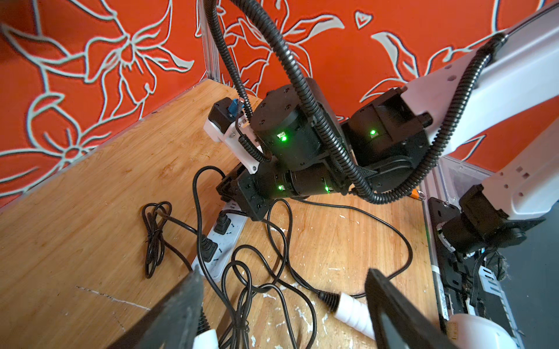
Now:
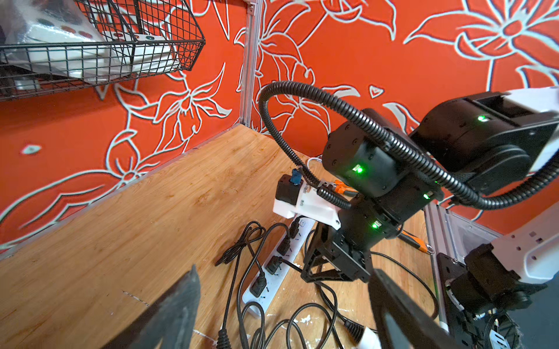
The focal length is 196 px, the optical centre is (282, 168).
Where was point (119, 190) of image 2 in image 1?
[62, 171]
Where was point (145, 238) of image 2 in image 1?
[100, 223]
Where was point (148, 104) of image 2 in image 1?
[68, 56]
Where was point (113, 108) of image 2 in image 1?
[13, 63]
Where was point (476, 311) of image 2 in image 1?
[467, 251]
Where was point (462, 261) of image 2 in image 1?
[454, 203]
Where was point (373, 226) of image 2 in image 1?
moved
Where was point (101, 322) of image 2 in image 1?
[53, 325]
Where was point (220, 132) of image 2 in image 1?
[184, 91]
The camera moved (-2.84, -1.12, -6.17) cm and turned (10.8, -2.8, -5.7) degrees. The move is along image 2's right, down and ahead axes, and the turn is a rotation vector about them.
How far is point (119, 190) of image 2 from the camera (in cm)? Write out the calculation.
Same point in image 1: (62, 171)
Lens distortion: small
With the camera's turn undone = (62, 171) rotated by (-10.8, 2.8, 5.7) degrees = (79, 187)
Disparity in x = 79 - 119 = -40 px
Pixels from centre = 79 - 282 = -203 px
Depth = (focal length * move right - pixels from centre * move ahead) / disparity = (196 * (-2.84) - (-203) * (-6.17)) / (-40) = (-556.64 - 1252.51) / (-40) = -1809.15 / (-40) = 45.2 cm
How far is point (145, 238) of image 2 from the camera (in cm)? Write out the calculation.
Same point in image 1: (100, 223)
Lens distortion: small
With the camera's turn undone = (100, 223) rotated by (-10.8, 2.8, 5.7) degrees = (100, 243)
Disparity in x = 100 - 145 = -45 px
Pixels from centre = 100 - 282 = -182 px
Depth = (focal length * move right - pixels from centre * move ahead) / disparity = (196 * (-2.84) - (-182) * (-6.17)) / (-45) = (-556.64 - 1122.94) / (-45) = -1679.58 / (-45) = 37.3 cm
